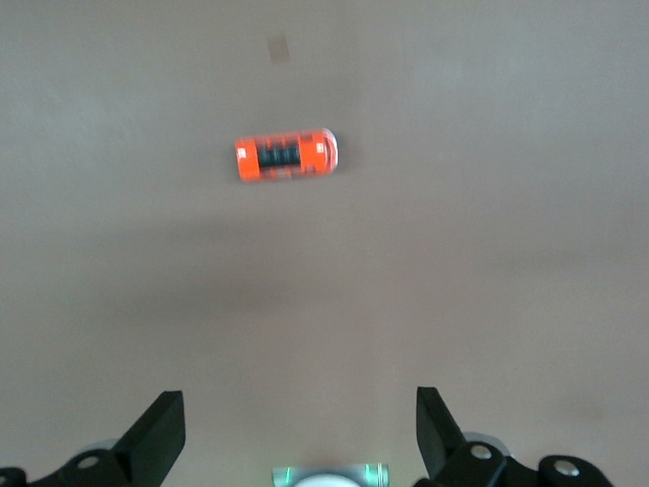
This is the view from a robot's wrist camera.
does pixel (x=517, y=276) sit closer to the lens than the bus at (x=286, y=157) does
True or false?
False
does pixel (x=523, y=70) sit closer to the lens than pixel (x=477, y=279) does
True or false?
True
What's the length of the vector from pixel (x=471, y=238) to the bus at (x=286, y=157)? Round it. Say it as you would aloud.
Twenty-seven centimetres
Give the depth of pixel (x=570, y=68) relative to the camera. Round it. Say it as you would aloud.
Forty-seven centimetres
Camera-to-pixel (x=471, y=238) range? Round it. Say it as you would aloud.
Fifty-three centimetres
